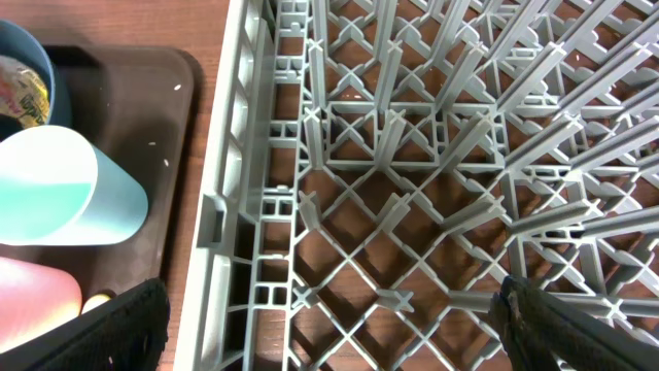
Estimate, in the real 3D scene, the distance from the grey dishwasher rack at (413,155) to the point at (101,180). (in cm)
23.0 cm
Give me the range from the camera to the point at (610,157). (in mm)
236 mm
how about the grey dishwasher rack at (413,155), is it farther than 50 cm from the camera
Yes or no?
no
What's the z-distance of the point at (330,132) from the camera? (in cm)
28.6 cm
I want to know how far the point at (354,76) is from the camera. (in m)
0.289 m
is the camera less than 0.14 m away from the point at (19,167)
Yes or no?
no
